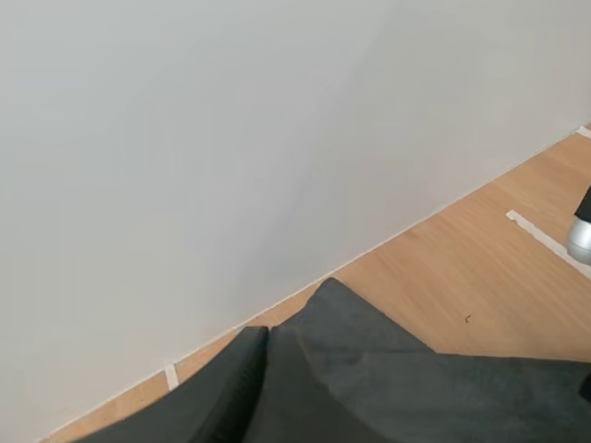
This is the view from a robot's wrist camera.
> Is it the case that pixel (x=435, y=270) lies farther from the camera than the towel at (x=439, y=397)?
yes
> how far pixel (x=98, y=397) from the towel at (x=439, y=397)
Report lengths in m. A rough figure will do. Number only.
0.35
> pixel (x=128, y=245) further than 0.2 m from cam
yes
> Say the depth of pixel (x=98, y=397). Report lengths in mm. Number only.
492
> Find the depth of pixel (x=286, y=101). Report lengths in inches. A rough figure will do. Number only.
16
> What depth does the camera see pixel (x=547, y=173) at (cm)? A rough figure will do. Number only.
52
